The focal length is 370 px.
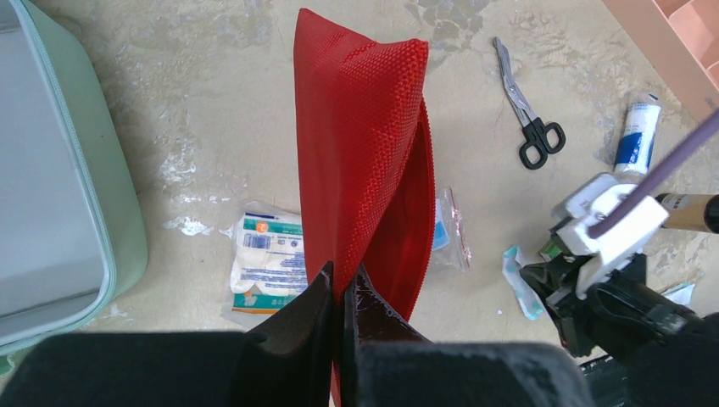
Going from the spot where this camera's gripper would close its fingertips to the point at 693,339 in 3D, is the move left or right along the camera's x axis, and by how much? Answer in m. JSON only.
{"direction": "right", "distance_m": 0.162}

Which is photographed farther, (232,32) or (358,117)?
(232,32)

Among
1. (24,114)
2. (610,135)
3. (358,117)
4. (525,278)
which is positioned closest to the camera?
(358,117)

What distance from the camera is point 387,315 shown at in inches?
3.64

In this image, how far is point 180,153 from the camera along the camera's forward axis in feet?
1.01

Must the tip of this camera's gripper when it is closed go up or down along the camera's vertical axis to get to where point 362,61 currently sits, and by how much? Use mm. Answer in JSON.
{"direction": "up", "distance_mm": 64}

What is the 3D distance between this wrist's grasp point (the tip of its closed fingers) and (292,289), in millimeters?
201

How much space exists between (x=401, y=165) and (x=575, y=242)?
17.1cm

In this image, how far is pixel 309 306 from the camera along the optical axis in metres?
0.10

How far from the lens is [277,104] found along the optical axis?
0.33 metres

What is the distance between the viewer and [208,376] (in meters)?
0.03

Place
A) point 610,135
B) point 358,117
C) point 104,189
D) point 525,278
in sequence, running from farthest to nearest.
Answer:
1. point 610,135
2. point 525,278
3. point 104,189
4. point 358,117

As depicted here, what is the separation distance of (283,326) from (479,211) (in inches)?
13.35

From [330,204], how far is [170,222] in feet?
0.79

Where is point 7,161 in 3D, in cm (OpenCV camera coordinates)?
(-26.9, -3.4, 27.2)

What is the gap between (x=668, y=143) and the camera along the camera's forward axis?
45.9 centimetres

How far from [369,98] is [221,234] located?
0.27 meters

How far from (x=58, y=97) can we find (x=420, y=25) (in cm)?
30.2

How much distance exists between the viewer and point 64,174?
0.28 metres

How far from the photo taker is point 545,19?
400 mm

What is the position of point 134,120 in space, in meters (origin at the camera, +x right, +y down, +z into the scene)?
(-0.191, -0.071, 0.298)

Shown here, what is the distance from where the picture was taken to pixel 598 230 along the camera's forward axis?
215 millimetres

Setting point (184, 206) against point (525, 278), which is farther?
point (525, 278)

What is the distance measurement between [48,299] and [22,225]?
6.1 centimetres

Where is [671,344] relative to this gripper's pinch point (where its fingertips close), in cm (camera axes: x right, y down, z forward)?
(15.7, 4.2, 2.7)

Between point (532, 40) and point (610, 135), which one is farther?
point (610, 135)

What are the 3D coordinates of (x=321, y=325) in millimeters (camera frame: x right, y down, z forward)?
(-10, 28, 87)
